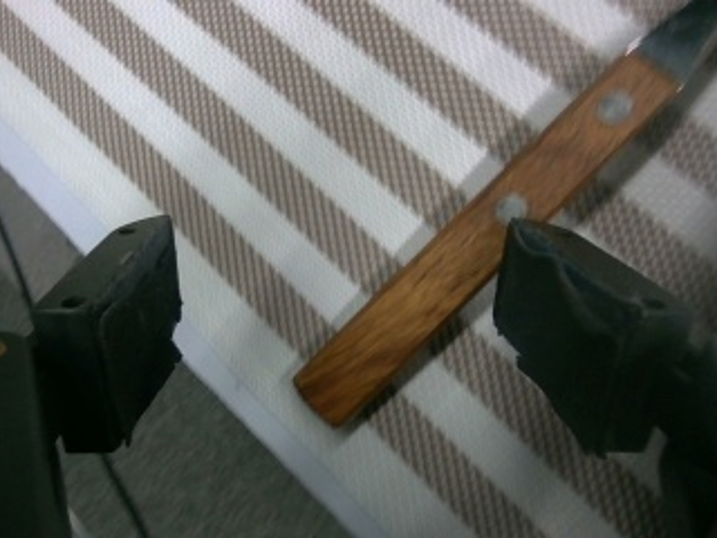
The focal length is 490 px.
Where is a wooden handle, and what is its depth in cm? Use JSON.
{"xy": [343, 375], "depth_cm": 11.4}
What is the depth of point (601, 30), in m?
0.117
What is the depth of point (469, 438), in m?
0.113
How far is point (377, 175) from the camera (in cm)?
12.6
